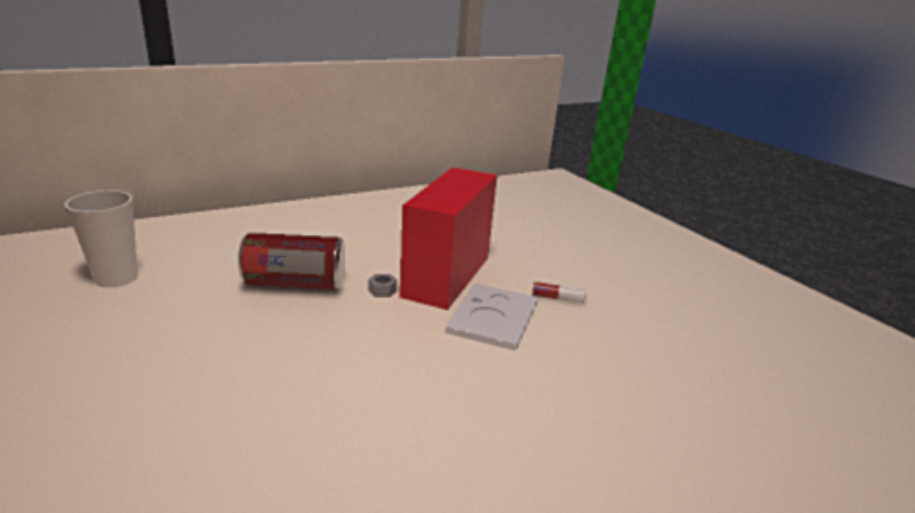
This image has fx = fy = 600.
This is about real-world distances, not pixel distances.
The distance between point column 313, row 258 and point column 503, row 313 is 235 millimetres.
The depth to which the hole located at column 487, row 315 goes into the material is 3 millimetres.
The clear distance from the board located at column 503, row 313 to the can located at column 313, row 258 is 145 millimetres.
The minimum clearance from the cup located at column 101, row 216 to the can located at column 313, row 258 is 133 millimetres.
